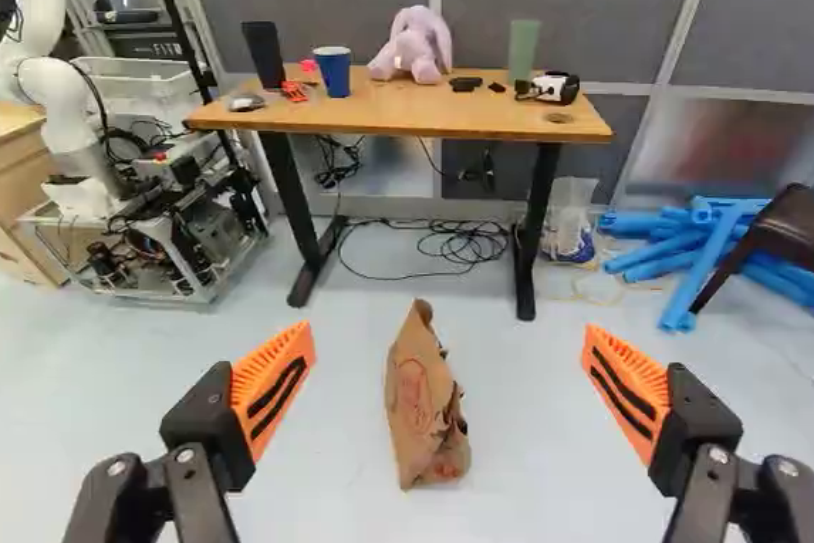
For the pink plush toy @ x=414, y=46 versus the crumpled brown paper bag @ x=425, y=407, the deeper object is the pink plush toy.
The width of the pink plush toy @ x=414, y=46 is 22.3 cm.
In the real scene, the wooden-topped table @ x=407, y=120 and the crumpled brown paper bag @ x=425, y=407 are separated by 71.2 cm, point to point.
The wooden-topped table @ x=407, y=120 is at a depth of 87.1 cm.
